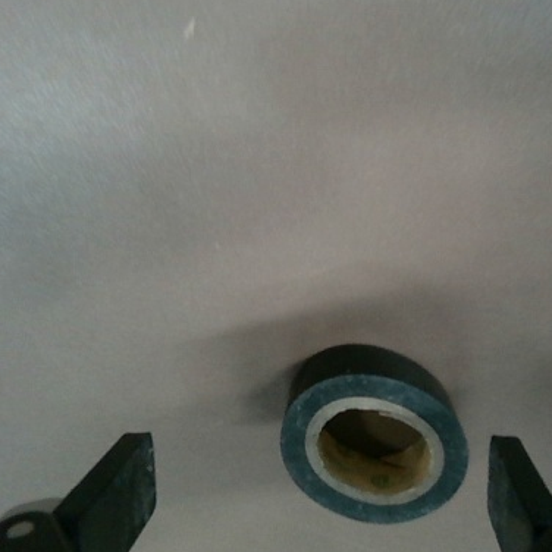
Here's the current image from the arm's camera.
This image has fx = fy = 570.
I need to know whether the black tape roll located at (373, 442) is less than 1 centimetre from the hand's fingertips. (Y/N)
N
